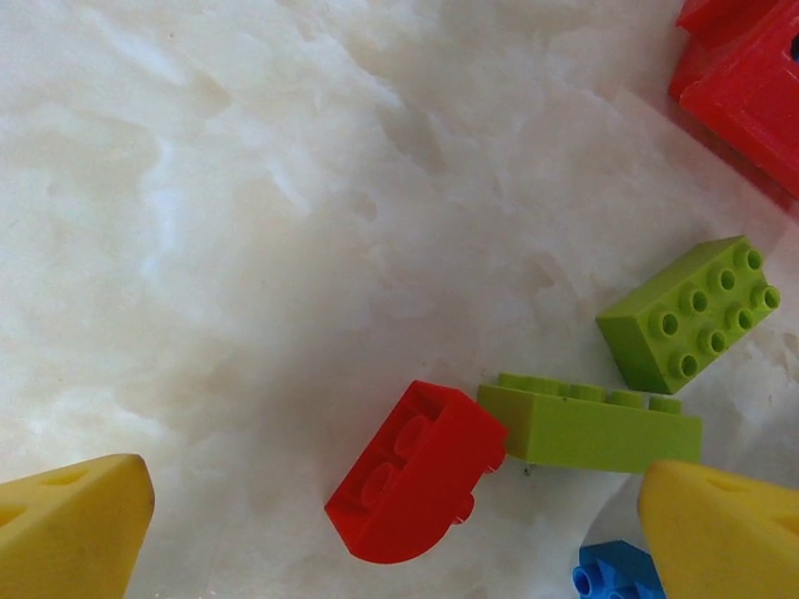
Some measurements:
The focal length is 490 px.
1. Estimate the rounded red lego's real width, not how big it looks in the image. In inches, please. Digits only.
1.9
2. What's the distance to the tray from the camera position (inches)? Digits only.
6.1
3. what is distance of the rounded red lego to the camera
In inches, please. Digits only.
4.9
